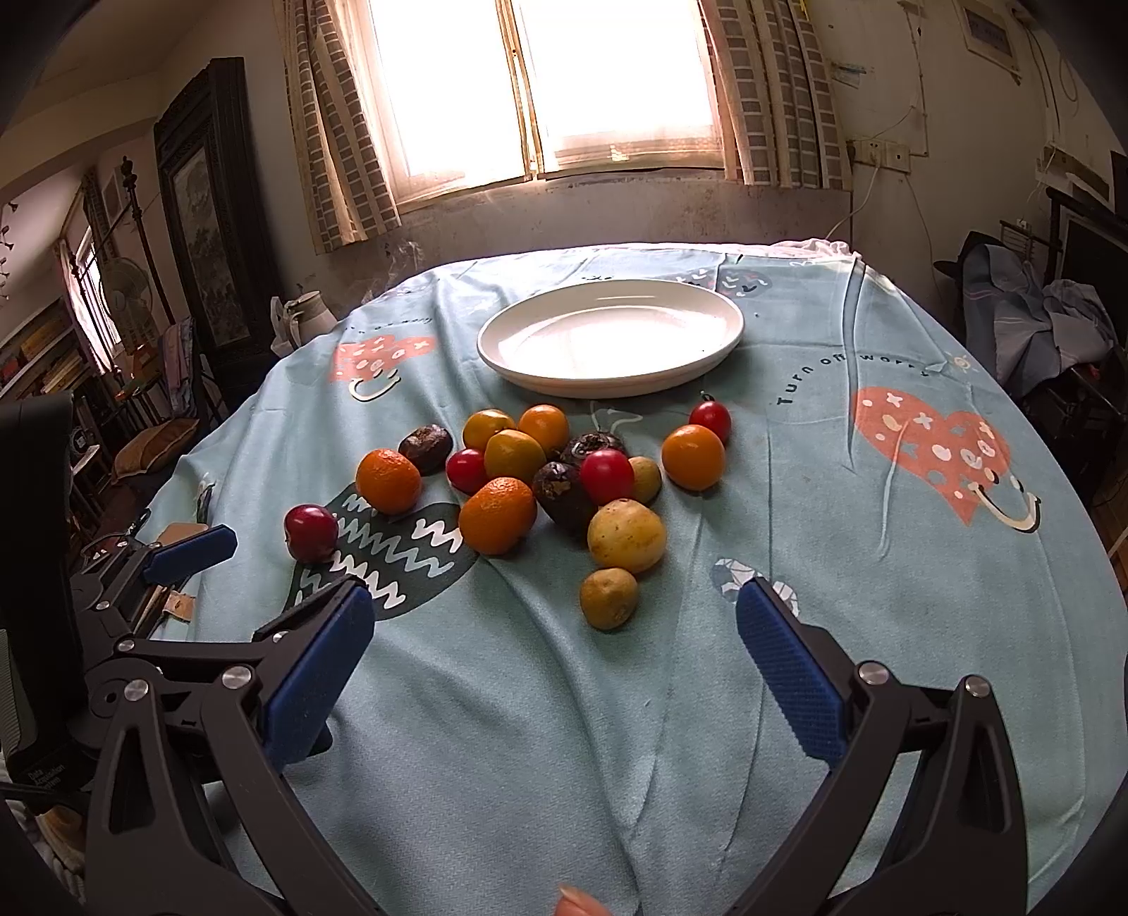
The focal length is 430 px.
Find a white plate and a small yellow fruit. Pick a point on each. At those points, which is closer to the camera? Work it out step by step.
White plate: at (608, 338), depth ≈ 42.4 cm
Small yellow fruit: at (608, 592), depth ≈ 18.4 cm
Compare the depths: 18.4 < 42.4
Closer to the camera: small yellow fruit
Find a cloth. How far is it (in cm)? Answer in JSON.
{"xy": [515, 752], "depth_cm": 14.5}
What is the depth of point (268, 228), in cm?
128.5
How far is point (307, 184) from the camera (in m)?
0.991
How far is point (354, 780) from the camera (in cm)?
13.4
